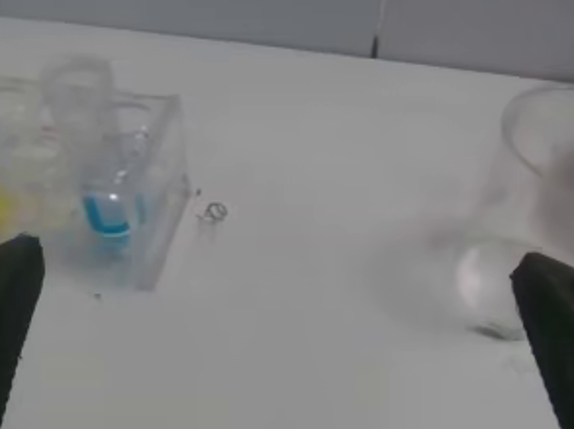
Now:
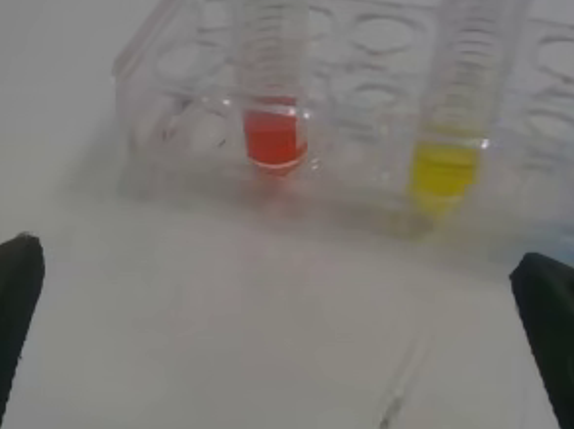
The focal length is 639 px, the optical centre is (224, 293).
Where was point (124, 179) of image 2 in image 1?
out of view
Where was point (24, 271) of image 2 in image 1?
on the gripper
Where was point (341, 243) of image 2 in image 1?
out of view
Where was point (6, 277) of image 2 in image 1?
on the gripper
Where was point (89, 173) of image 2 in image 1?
out of view
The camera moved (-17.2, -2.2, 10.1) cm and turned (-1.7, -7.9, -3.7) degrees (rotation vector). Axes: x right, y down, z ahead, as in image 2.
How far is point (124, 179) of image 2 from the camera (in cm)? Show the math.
Match in image 1: out of view, so can't triangulate
Depth by eye ≈ 33.1 cm
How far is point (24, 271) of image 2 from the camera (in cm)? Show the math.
Match in image 1: it moves with the camera, so can't triangulate
Depth by eye ≈ 11.1 cm
